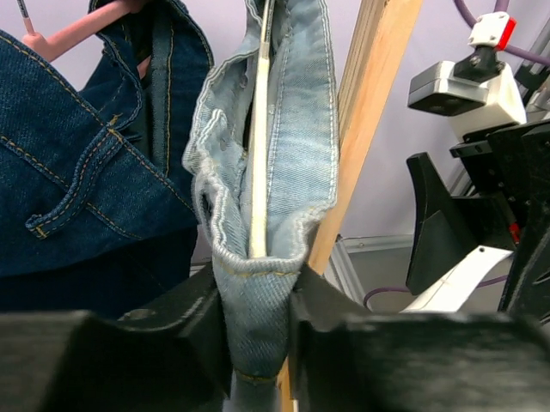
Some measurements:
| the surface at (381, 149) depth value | 625 millimeters. |
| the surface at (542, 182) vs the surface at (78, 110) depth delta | 31 millimeters. |
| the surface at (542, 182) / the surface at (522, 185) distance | 40 millimeters. |
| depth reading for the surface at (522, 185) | 223 millimeters. |
